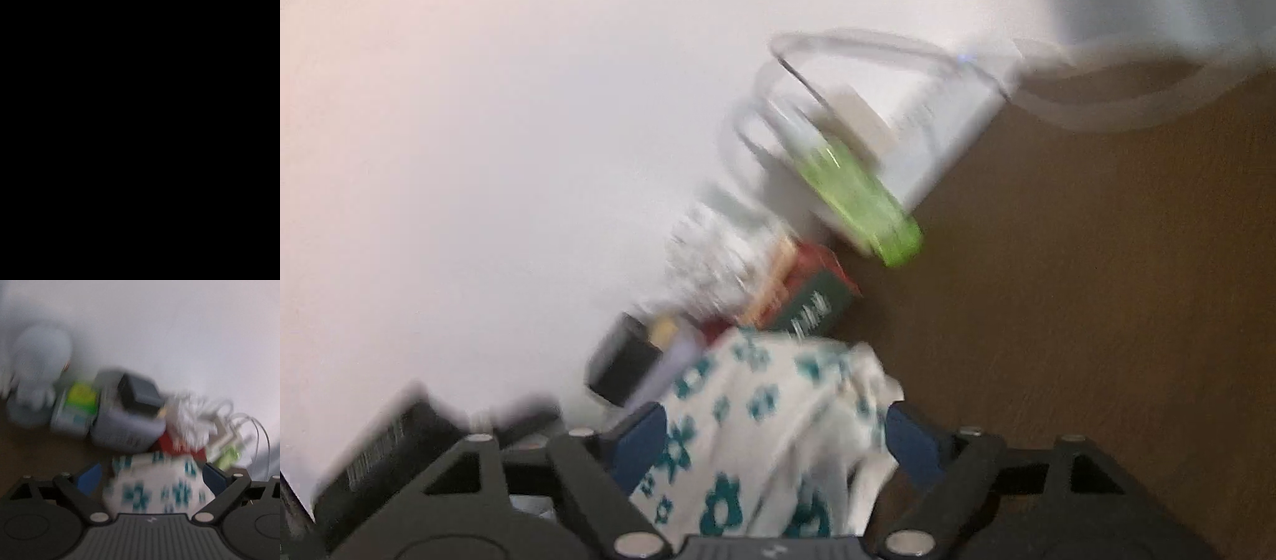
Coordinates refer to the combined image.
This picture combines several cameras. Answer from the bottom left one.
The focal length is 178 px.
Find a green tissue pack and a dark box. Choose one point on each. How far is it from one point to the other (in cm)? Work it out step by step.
Green tissue pack: at (80, 398), depth ≈ 24.3 cm
Dark box: at (138, 393), depth ≈ 24.0 cm
Offset across the image ≈ 8.5 cm
Depth offset = 24.3 − 24.0 = 0.3 cm
Total distance = √(offset across the image² + depth offset²) = √(8.5² + 0.3²) = 8.5 cm
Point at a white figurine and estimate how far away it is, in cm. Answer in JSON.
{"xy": [39, 369], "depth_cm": 17.1}
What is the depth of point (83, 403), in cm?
24.1
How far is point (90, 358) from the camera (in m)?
0.247
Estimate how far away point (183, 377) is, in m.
0.303
